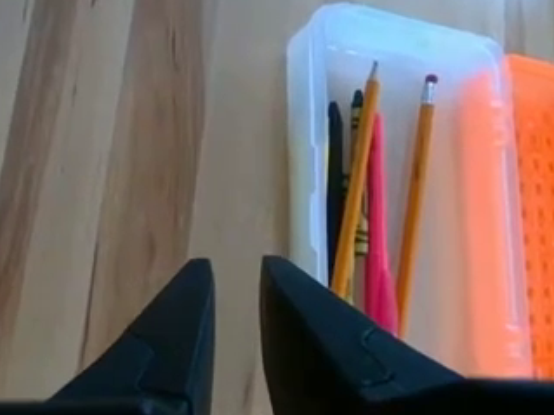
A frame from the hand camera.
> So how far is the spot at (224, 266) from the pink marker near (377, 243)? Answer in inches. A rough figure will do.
3
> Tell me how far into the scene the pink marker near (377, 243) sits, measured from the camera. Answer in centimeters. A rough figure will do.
30
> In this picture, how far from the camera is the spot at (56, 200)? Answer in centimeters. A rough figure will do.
22
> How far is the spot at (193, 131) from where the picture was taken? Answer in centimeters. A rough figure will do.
26
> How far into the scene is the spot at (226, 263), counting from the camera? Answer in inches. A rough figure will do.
10
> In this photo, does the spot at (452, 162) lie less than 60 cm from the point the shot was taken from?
Yep.
